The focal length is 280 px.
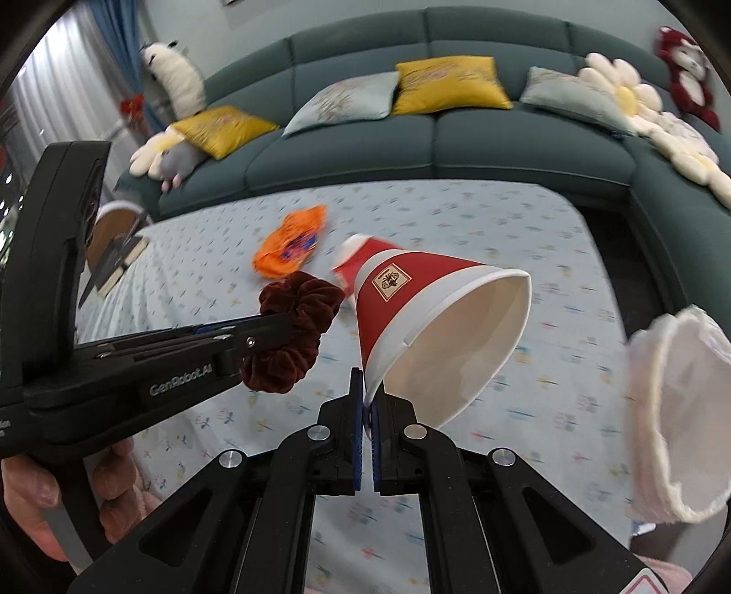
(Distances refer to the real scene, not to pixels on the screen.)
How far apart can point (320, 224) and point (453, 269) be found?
0.345 meters

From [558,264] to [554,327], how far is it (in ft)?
0.310

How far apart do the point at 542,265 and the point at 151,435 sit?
1.765 feet

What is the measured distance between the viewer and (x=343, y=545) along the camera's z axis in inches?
6.66

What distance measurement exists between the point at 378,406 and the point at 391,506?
15.3cm

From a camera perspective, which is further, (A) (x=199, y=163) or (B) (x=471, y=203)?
(A) (x=199, y=163)

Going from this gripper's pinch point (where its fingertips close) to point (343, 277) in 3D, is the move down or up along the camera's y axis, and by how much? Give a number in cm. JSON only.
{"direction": "up", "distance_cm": 7.0}

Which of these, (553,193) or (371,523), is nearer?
(371,523)

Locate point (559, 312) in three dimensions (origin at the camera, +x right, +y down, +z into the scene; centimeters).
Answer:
(20.4, 0.5, 25.1)

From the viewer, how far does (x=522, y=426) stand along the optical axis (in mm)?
199

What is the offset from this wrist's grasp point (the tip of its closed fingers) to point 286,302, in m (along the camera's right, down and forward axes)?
(-0.052, -0.040, 0.043)

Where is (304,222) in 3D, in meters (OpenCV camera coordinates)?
(-0.096, -0.129, 0.408)

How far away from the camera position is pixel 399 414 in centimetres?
9.4

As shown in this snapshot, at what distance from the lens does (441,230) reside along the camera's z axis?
1.195 ft

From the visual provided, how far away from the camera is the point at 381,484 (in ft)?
0.220

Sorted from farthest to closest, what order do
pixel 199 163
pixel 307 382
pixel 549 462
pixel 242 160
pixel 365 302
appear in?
pixel 199 163
pixel 242 160
pixel 307 382
pixel 549 462
pixel 365 302

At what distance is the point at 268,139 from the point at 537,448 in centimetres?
138.2

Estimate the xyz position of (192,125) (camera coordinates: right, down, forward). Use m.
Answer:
(-0.852, -0.883, 0.969)

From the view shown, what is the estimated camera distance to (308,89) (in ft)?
3.610

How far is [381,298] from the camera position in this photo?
11.8 centimetres

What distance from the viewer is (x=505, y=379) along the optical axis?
0.749 feet

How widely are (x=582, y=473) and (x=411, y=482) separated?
210 mm

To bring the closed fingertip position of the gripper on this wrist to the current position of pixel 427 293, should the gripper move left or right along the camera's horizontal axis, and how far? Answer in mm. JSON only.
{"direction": "right", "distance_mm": 20}

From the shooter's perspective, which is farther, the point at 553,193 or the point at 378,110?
the point at 378,110

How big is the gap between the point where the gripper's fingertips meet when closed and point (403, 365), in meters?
0.032

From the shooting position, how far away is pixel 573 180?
63.1 centimetres

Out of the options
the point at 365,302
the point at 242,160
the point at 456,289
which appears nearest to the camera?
the point at 456,289
